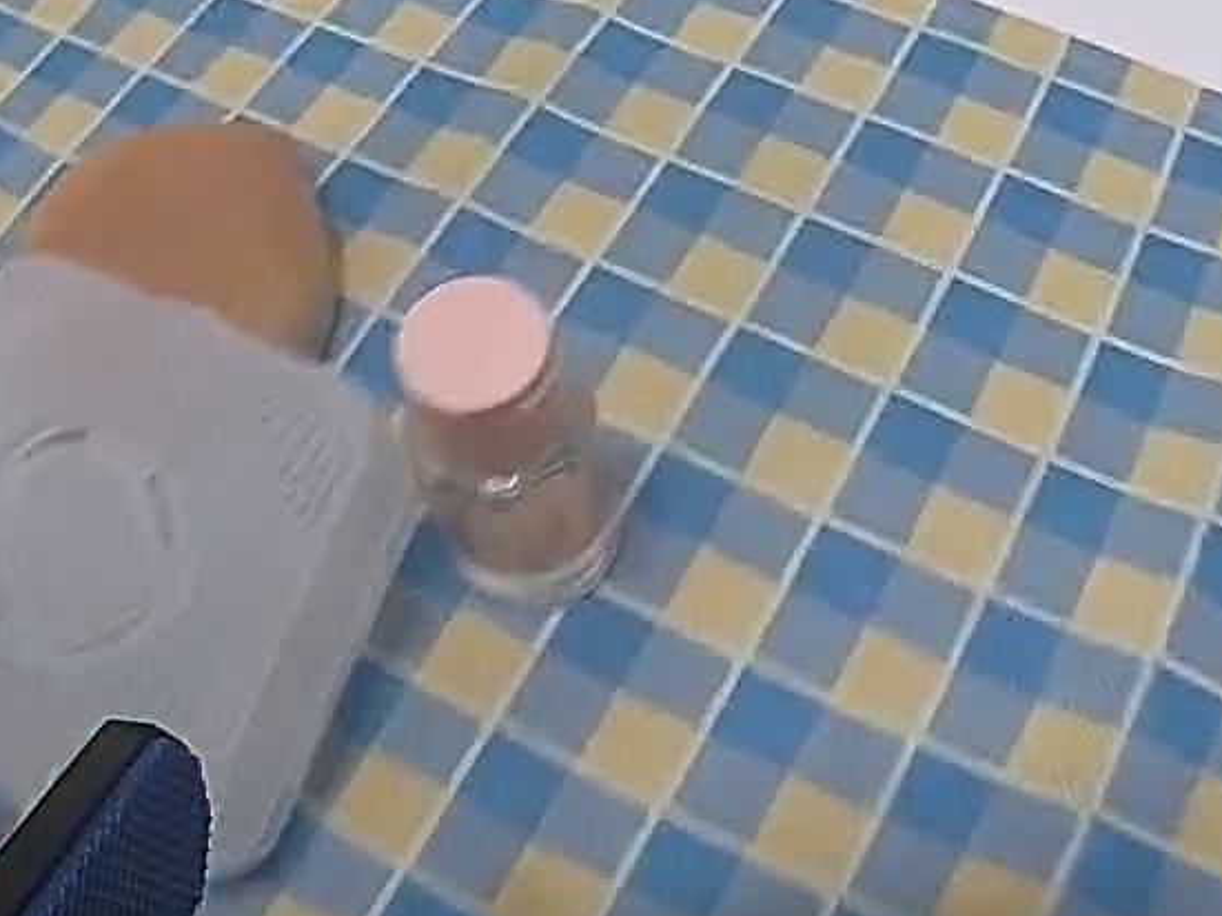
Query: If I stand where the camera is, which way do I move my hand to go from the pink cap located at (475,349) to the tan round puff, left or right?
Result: left
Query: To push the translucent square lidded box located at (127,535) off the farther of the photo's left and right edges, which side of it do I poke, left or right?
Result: left
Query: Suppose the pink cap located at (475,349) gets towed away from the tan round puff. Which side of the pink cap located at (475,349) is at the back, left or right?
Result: left
